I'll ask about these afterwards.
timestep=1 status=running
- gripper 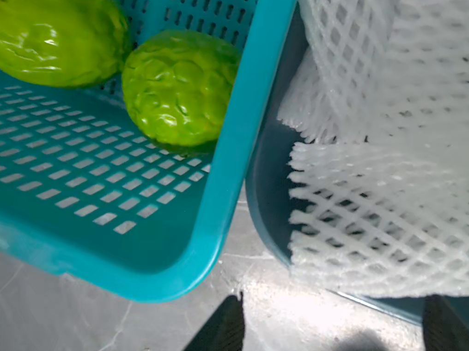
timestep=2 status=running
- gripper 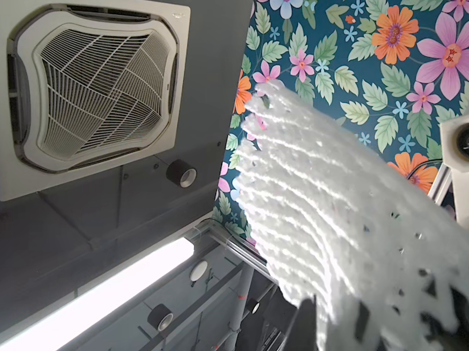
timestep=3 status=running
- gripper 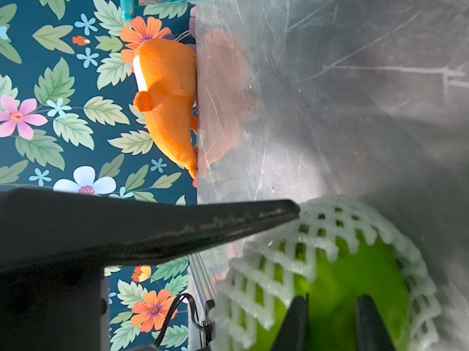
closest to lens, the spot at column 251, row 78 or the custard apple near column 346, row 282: The custard apple near column 346, row 282
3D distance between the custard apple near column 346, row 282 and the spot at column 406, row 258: 1.5 in
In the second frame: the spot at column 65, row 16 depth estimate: 56.4 in
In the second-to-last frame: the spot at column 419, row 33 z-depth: 19.5 in
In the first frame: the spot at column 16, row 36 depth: 7.6 in
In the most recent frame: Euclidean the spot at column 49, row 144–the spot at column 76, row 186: 3.3 in
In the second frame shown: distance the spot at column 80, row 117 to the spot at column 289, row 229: 69.8 in
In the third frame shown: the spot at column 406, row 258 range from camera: 4.5 in
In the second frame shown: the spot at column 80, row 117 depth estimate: 67.7 in
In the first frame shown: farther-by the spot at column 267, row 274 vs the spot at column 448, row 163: 4.8 in
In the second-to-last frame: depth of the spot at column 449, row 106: 19.7 in
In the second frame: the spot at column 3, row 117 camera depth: 61.2 in
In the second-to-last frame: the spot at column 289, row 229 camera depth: 4.9 in
